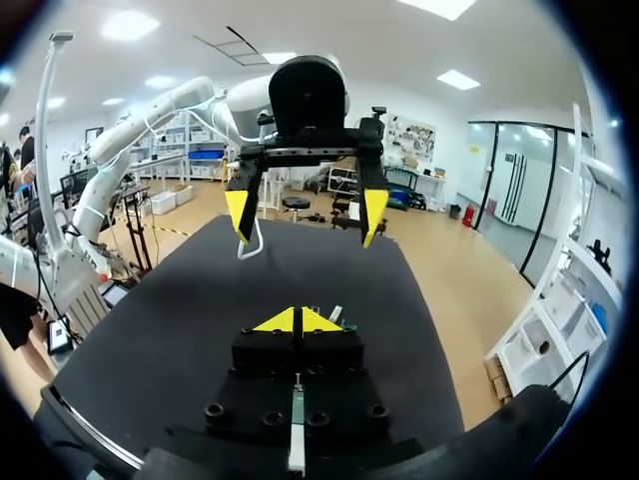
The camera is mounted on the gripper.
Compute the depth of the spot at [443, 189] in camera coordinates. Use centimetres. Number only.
401.9
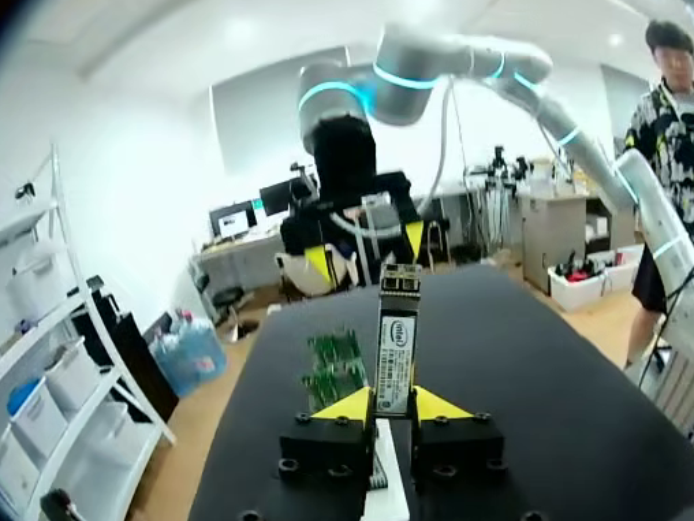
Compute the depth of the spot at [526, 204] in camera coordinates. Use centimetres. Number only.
182.1
